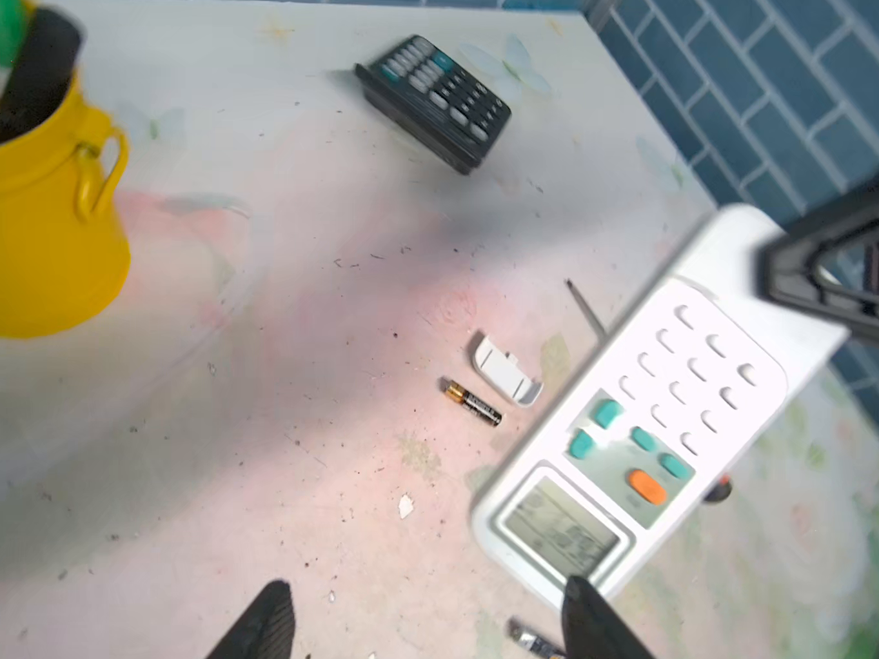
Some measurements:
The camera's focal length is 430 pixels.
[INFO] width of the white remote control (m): 0.06
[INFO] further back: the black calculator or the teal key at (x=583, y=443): black calculator
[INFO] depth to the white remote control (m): 0.14
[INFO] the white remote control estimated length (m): 0.11
